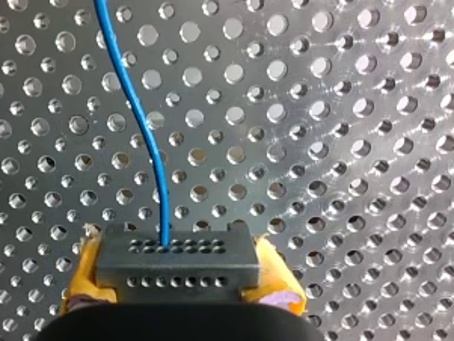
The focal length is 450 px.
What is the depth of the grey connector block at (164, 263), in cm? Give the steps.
True size ≈ 3.9 cm
Edges: (97, 264), (258, 262)
Size in the image = √((258 - 97)² + (264 - 262)²) = 161 px
Distance from the camera = focal length × true size / size in the image = 450 × 3.9 / 161 = 10.9 cm
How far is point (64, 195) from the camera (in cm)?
24.7
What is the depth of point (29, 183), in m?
0.248
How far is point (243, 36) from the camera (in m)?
0.212
